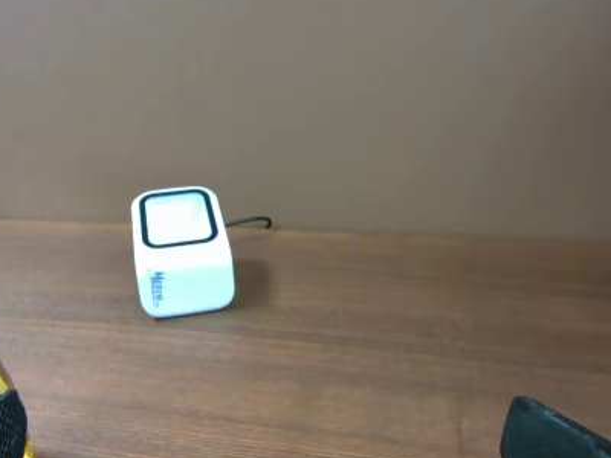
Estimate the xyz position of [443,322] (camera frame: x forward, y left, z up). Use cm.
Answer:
(46.8, -12.6, -8.7)

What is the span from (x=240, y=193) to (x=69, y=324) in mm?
272

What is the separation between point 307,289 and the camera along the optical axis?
1.706 feet

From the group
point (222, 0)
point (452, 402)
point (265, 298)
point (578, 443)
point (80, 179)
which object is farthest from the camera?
point (80, 179)

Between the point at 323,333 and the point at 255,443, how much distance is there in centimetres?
13.8

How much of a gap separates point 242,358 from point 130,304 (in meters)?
0.147

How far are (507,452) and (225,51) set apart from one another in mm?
549

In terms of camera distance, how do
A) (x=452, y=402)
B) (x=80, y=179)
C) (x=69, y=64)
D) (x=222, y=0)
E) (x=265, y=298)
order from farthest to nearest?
(x=80, y=179) > (x=69, y=64) > (x=222, y=0) > (x=265, y=298) > (x=452, y=402)

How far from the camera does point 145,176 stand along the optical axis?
64.5cm

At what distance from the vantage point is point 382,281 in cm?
53.5

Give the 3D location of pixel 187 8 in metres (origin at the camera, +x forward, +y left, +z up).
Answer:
(0.551, 0.134, 0.249)

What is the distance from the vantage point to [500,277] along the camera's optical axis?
547mm

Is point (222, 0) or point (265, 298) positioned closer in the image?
point (265, 298)

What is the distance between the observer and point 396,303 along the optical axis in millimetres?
497

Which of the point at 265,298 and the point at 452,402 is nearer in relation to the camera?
the point at 452,402

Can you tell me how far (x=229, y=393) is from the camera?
0.375 meters

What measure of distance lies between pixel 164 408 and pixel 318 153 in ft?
1.180

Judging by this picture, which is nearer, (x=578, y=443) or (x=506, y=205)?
(x=578, y=443)

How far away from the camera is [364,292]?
0.515 metres

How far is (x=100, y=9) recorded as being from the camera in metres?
0.560

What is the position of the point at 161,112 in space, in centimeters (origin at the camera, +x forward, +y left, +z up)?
(60.5, 18.0, 14.5)

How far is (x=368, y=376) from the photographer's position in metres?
0.398

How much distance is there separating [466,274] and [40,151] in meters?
0.561
